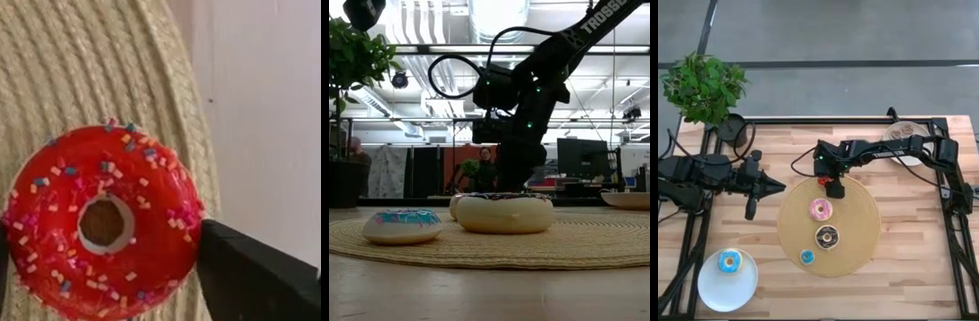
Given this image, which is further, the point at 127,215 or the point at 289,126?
the point at 289,126

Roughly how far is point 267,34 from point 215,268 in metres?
0.07

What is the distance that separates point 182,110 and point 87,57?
1.19 inches

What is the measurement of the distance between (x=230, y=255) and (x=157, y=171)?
24 mm

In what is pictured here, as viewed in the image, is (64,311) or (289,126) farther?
(289,126)

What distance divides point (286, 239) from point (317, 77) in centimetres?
4.8

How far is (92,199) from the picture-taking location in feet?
0.33

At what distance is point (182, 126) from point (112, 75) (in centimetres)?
2.4

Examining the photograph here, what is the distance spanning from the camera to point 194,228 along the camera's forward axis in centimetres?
10.3

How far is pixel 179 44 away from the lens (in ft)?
0.41

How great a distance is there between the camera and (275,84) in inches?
5.23

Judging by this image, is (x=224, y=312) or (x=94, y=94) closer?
(x=224, y=312)

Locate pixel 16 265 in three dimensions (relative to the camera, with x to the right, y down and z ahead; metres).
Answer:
(-0.034, 0.025, 0.094)

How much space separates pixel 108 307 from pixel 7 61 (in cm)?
7.0

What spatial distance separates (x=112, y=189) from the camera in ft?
0.33

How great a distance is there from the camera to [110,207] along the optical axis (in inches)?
4.23

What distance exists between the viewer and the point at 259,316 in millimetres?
83

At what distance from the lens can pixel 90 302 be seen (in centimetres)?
9.5

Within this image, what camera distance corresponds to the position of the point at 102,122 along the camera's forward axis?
117 millimetres

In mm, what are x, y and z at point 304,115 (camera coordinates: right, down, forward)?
(41, -13, 134)

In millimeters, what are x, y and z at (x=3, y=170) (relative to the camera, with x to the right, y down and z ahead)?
(-43, 3, 110)
